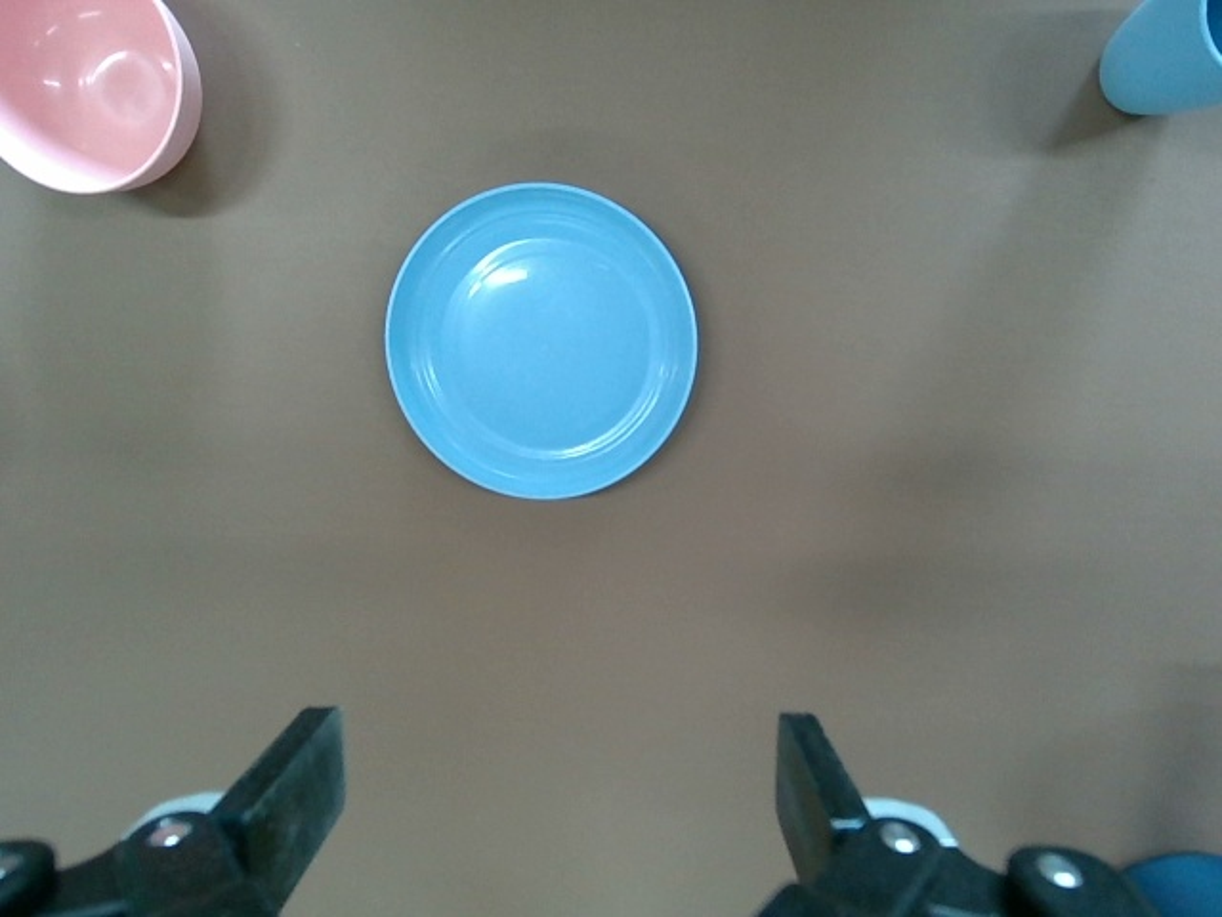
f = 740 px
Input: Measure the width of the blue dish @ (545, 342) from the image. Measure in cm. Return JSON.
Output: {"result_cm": 20.1}
